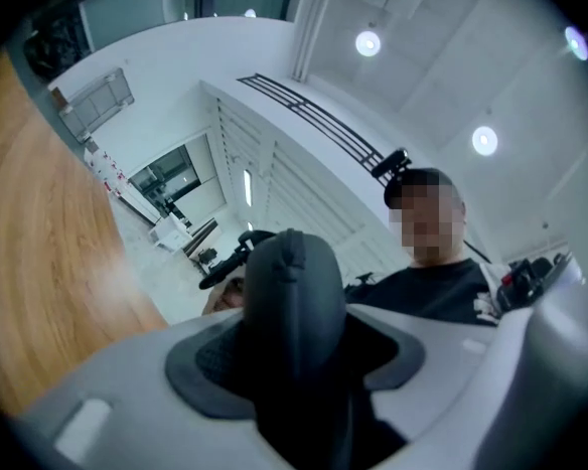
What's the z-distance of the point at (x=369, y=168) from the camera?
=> The point at (x=369, y=168) sits about 70.4 inches away.
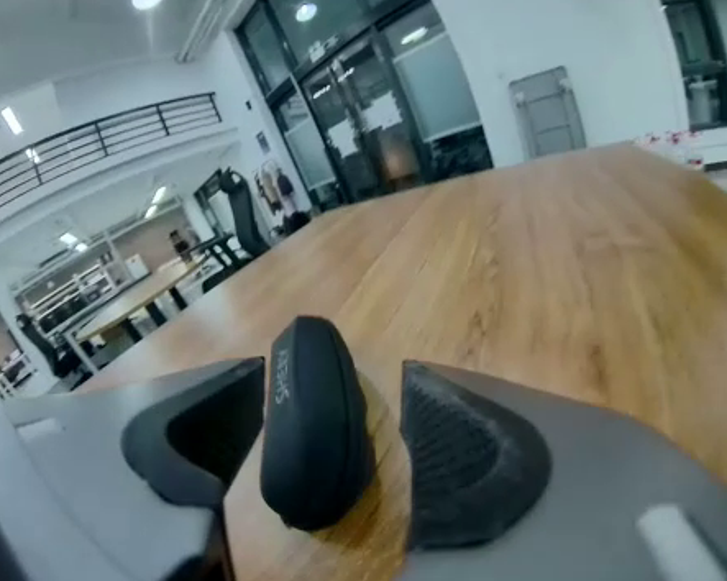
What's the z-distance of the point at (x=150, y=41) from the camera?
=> The point at (x=150, y=41) sits about 72.1 inches away.
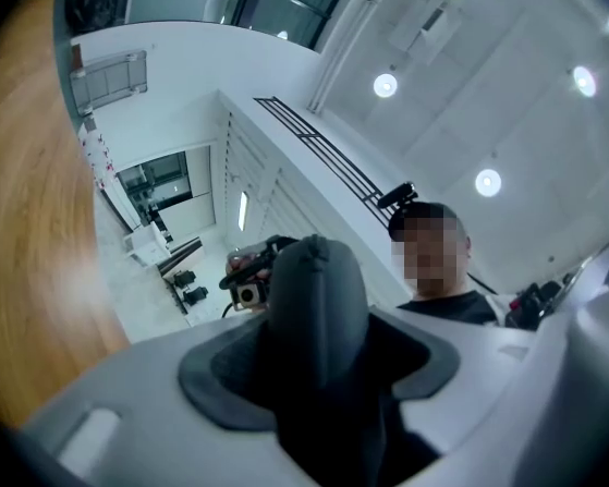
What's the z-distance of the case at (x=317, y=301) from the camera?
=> The case at (x=317, y=301) sits about 3.3 inches away.
